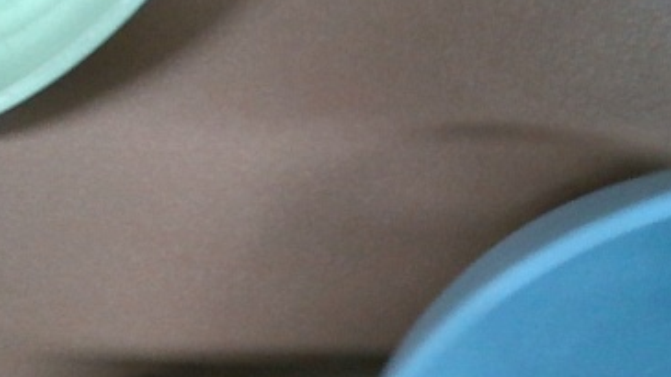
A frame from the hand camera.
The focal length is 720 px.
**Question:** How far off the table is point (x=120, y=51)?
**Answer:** 0.0 cm.

